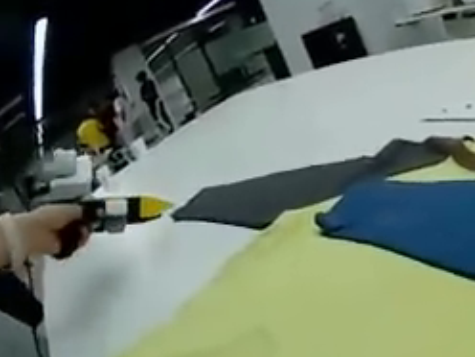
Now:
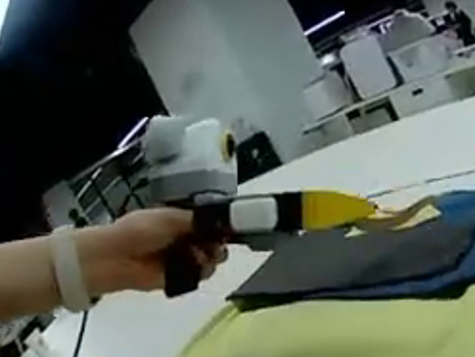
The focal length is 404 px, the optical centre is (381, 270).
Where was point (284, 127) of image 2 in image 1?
[375, 16]
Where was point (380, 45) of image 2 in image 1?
out of view
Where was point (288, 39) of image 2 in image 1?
out of view
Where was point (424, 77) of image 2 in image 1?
out of view
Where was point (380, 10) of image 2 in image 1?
out of view
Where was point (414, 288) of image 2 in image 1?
out of view
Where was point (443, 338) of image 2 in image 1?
out of view
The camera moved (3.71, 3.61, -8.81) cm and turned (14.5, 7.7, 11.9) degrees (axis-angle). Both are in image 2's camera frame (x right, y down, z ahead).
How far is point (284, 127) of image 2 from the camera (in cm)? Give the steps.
In image 1: (375, 16)
Lens distortion: too large to triangulate
Estimated depth ≈ 287.2 cm
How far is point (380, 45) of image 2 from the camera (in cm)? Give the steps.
In image 1: out of view, so can't triangulate
Estimated depth ≈ 227.1 cm
